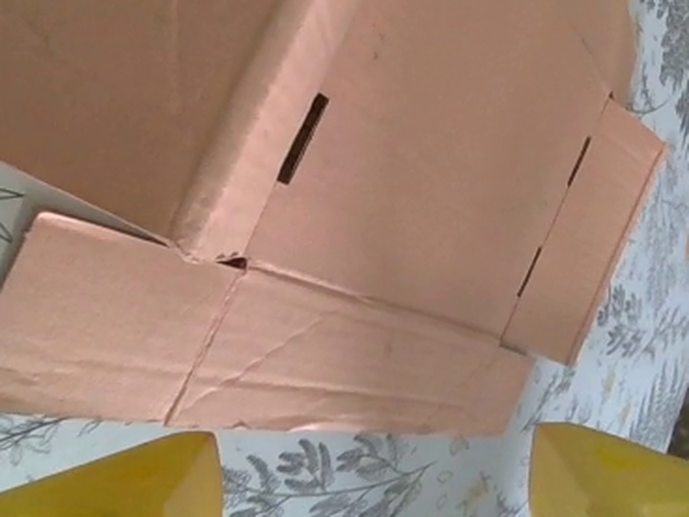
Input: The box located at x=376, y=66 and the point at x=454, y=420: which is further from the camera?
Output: point at x=454, y=420
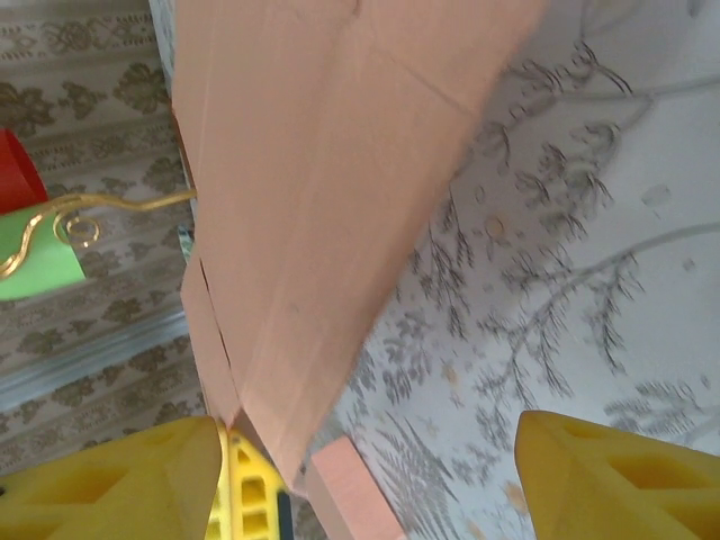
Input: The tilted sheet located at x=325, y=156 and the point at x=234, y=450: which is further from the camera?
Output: point at x=234, y=450
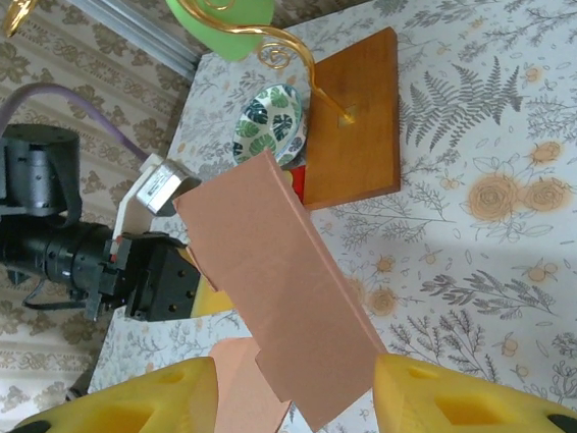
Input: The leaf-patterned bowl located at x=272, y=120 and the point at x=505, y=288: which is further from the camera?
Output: leaf-patterned bowl located at x=272, y=120
